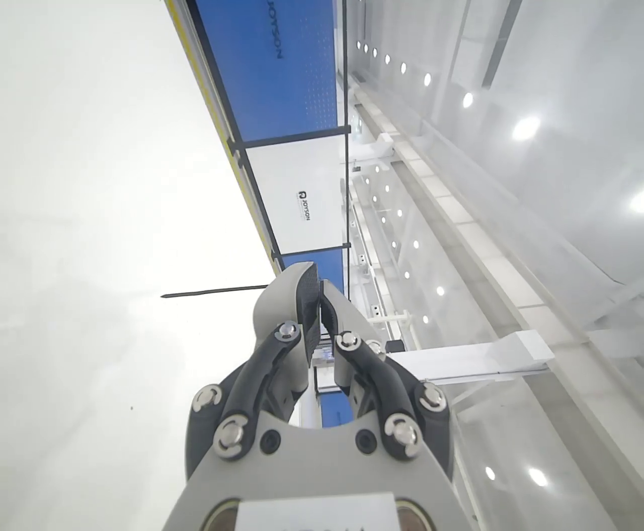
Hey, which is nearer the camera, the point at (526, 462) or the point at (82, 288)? point at (82, 288)
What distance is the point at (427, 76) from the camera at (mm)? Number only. 5038
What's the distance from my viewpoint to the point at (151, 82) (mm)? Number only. 218
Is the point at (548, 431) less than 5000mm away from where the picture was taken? yes
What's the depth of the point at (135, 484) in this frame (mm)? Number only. 151
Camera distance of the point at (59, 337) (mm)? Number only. 120
